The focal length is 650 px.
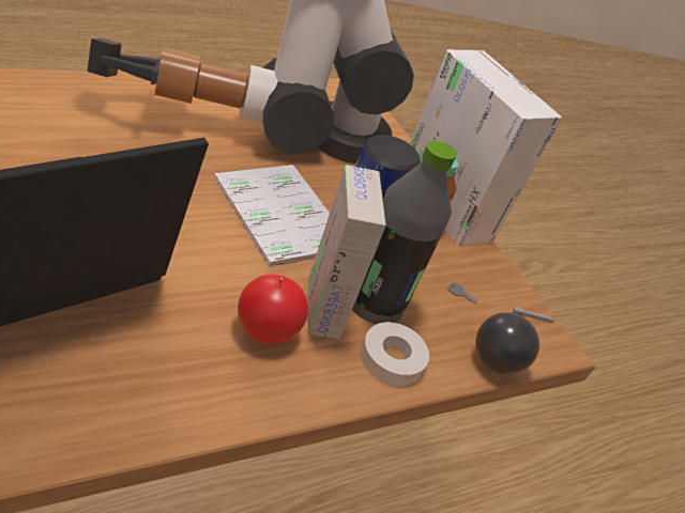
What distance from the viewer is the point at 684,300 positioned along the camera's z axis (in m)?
2.445

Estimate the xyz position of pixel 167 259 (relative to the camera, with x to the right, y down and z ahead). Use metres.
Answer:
(-0.179, 0.003, 0.655)

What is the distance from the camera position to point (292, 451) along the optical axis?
1.538m

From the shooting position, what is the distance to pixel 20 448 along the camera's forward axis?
0.511 m

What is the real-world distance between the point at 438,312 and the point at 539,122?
251 millimetres

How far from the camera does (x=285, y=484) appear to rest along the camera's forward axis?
1470 mm

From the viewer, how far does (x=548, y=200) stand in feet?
8.963

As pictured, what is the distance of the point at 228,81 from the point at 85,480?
54.1 centimetres

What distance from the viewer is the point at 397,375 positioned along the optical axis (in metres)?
0.655

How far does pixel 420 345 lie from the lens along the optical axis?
0.690 metres

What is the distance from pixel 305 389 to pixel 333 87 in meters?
0.650

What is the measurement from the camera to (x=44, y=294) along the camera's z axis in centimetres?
58.4

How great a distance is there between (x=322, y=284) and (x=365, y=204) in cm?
9.9

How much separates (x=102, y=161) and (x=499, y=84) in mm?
510

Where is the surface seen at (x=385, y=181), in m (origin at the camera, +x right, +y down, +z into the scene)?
(0.052, -0.091, 0.782)

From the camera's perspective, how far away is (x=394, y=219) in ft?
2.095

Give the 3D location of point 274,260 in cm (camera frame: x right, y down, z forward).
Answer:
(-7.8, 0.4, 74.3)
